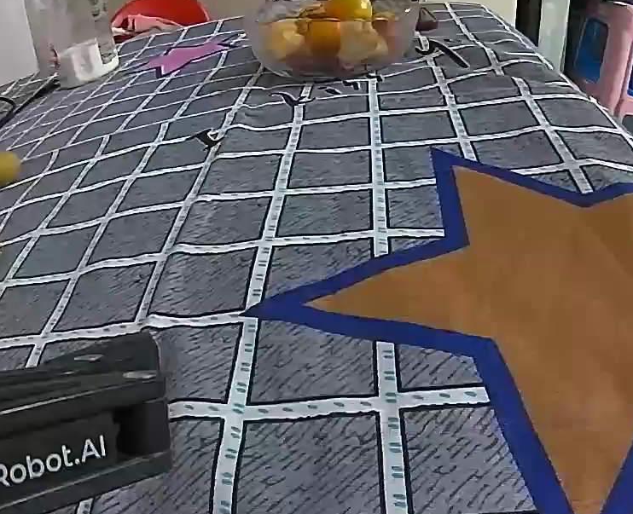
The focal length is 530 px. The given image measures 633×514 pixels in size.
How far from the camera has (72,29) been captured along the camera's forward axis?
0.47 meters

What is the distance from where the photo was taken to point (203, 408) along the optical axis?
144mm

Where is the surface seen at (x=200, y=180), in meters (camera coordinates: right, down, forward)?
(-0.057, -0.039, 0.255)

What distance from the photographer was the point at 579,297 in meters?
0.15

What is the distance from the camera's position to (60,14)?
1.505 ft

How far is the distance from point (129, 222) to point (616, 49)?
1596 millimetres

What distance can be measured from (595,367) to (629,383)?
0.01m

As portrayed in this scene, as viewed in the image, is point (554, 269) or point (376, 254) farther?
point (376, 254)

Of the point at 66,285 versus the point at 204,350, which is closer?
the point at 204,350

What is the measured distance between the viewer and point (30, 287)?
0.692 feet

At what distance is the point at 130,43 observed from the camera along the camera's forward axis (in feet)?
1.99

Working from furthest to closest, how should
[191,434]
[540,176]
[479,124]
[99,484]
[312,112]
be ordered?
[312,112] > [479,124] > [540,176] > [191,434] > [99,484]

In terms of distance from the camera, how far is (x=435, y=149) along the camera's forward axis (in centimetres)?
24.8

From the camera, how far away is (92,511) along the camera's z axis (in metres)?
0.12

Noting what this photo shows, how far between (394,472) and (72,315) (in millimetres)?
138

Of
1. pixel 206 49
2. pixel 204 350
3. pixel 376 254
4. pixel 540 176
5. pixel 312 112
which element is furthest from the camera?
pixel 206 49

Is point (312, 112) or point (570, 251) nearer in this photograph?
point (570, 251)

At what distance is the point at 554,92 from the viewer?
0.904ft

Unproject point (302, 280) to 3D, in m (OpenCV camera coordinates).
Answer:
(-0.005, 0.008, 0.182)

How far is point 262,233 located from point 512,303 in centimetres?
10.0

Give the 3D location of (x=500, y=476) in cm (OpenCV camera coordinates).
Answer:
(4.3, 5.1, 11.1)

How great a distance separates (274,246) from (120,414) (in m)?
0.11

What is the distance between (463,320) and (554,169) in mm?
104
